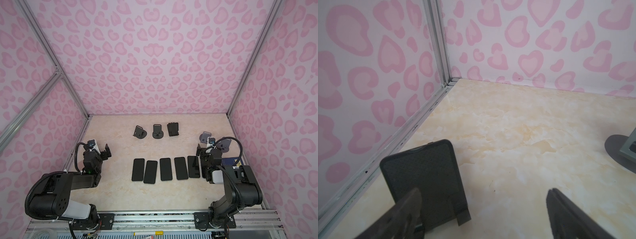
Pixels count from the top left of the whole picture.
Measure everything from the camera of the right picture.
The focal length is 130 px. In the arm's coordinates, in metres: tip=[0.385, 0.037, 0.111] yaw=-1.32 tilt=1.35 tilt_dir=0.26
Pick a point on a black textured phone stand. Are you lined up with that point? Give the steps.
Black textured phone stand: at (421, 175)
Spot straight below the gripper: (483, 237)
Gap right in the picture: about -0.062 m
Gap up in the picture: about 0.031 m
Picture right, in the arm's axes = (cos(yaw), sin(yaw)) = (cos(-1.32), sin(-1.32)) = (0.248, -0.969)
Picture up, in the arm's axes = (-sin(yaw), cos(yaw)) = (0.969, 0.248)
Move = gap right * picture right + gap up * picture up = -0.062 * (0.248, -0.969) + 0.031 * (0.969, 0.248) = (0.015, 0.068) m
Goal = tip + move = (0.385, 0.037) + (0.015, 0.068) = (0.400, 0.105) m
Distance to move = sqrt(0.015^2 + 0.068^2) = 0.070 m
Lined up (within 0.02 m)? 0.070 >= 0.02, so no
